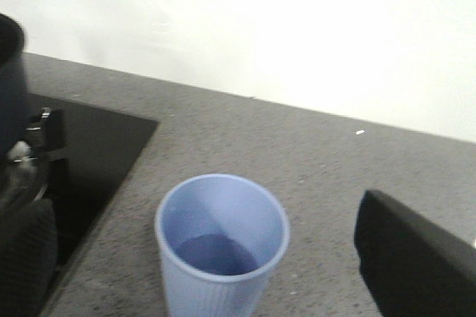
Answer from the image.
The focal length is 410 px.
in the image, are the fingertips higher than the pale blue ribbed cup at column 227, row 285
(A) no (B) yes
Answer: B
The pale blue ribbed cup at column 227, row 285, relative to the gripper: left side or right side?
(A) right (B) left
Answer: A
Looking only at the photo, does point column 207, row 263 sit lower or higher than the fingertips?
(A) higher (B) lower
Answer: B
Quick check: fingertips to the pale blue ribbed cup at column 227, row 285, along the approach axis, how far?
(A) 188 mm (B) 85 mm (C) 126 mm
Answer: B
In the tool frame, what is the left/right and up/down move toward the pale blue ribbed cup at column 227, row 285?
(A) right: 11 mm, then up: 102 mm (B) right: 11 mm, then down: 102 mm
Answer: B
